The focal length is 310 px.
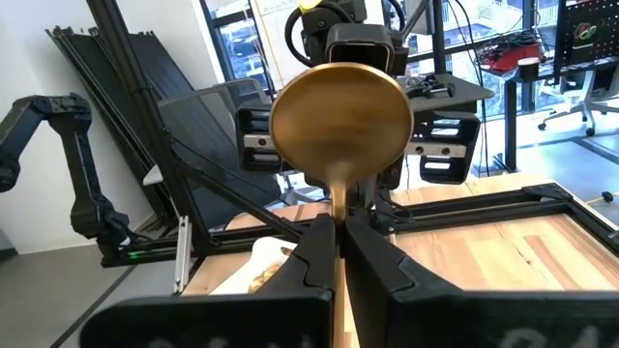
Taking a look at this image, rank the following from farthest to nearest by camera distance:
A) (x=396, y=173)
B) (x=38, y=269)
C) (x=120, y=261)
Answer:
(x=38, y=269) → (x=120, y=261) → (x=396, y=173)

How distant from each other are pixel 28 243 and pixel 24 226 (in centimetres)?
18.8

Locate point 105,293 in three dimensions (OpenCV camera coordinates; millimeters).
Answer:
(-1404, 800, 2077)

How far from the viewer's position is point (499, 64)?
219.2 centimetres

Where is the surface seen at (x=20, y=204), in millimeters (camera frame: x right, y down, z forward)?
(-2575, 268, 2710)

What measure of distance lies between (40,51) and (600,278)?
323.3 cm

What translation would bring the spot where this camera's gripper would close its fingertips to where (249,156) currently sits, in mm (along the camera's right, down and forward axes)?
(-66, -33, 152)

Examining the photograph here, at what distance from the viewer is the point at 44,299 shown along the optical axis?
7.175 ft

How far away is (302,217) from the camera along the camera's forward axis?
76.0cm

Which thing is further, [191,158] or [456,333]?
[191,158]

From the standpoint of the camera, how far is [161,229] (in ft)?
9.438

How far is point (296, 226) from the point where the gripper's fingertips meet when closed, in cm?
56.6

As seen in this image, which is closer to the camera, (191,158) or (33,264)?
(191,158)

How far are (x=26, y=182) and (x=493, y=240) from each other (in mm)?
3432

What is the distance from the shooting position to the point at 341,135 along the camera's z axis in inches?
3.86

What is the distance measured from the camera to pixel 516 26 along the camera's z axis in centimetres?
302.0

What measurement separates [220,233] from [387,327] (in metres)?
0.727

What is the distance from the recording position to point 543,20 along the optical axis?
2937mm

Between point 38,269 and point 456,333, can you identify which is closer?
point 456,333

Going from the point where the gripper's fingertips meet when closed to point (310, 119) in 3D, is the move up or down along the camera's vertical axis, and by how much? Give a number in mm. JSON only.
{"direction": "up", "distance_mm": 35}

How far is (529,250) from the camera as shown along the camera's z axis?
1.646 ft

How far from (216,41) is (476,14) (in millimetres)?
2659

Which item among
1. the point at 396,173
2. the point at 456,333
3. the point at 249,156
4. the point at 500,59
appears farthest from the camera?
the point at 500,59

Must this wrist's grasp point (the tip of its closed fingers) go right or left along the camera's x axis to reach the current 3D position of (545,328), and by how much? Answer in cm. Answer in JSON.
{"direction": "right", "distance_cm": 1.6}

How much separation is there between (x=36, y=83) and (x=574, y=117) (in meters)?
4.660

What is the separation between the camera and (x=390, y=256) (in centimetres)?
7.4

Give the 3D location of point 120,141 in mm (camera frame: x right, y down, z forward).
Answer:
(-1670, -276, 2662)
